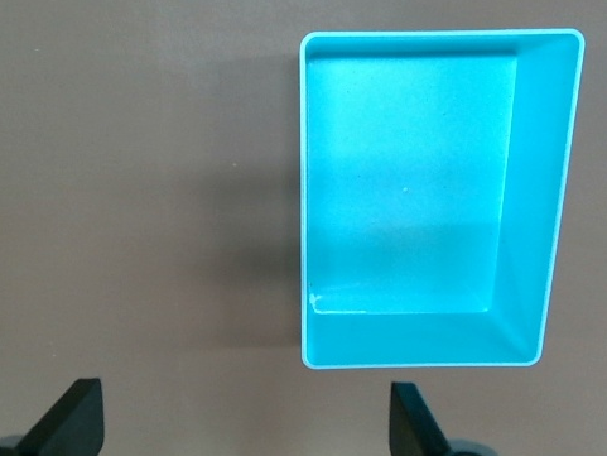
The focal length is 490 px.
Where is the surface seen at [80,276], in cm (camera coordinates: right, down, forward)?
(-26.3, 5.6, 56.4)

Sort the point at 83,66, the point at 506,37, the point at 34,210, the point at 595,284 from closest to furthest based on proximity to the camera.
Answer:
the point at 506,37
the point at 83,66
the point at 34,210
the point at 595,284

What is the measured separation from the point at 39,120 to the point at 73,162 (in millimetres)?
56

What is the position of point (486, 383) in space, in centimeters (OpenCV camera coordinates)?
(22.8, 19.3, 62.0)

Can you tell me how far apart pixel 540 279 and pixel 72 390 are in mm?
460

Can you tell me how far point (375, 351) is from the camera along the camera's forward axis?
0.514 m

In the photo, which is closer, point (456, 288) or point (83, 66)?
point (83, 66)

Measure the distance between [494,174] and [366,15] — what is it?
0.221m

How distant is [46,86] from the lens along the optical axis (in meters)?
0.504

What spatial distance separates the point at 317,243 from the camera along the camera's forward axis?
0.563 metres

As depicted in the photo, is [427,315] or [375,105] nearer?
[375,105]

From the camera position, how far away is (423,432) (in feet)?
0.395

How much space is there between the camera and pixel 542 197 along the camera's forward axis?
48.0 cm

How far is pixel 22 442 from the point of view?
11.2cm

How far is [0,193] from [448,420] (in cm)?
60.6

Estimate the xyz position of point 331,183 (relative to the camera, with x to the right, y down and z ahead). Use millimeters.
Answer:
(30, -49, 545)

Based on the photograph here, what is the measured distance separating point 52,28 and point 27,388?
1.425 ft

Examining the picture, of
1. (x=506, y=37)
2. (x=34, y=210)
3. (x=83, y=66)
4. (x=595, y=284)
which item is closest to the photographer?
(x=506, y=37)

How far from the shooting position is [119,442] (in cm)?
62.8

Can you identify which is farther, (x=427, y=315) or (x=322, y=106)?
(x=427, y=315)

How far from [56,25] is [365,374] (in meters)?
0.527

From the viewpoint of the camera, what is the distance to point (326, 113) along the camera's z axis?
20.59 inches

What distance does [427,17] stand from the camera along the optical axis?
499 mm
